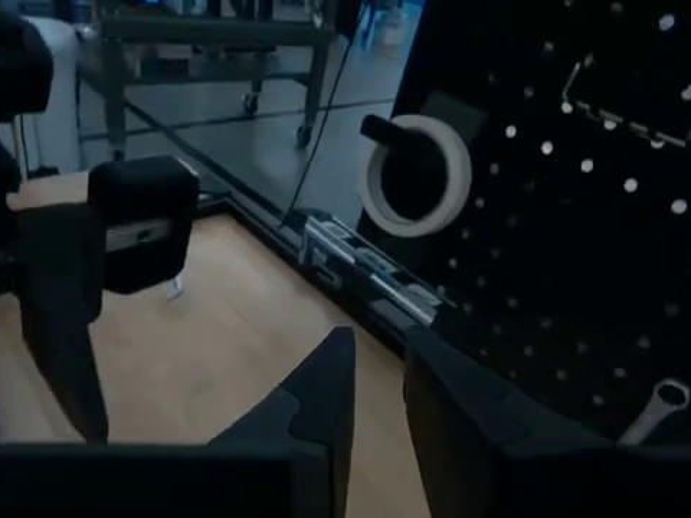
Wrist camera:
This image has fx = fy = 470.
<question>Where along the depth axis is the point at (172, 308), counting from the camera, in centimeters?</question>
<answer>around 48.4 cm</answer>
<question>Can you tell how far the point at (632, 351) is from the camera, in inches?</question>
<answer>around 14.0 in</answer>
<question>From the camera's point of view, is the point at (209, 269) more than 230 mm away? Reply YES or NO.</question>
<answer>YES</answer>
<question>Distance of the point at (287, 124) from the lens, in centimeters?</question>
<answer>around 309.8 cm</answer>
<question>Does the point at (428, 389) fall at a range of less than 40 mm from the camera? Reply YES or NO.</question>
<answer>NO</answer>
